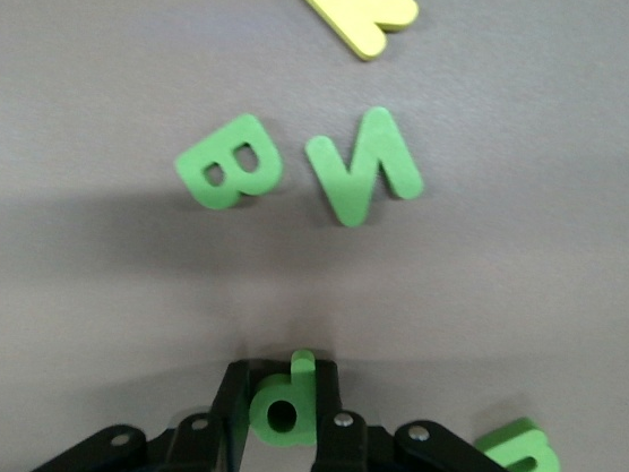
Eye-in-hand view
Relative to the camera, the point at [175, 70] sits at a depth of 142 millimeters.
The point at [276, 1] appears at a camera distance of 138 millimeters.
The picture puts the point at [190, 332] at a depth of 155 millimeters.
